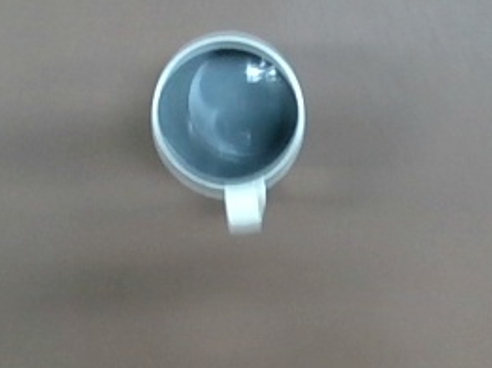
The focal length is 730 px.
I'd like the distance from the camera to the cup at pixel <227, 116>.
approx. 0.47 m
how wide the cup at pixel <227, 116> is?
approx. 0.09 m
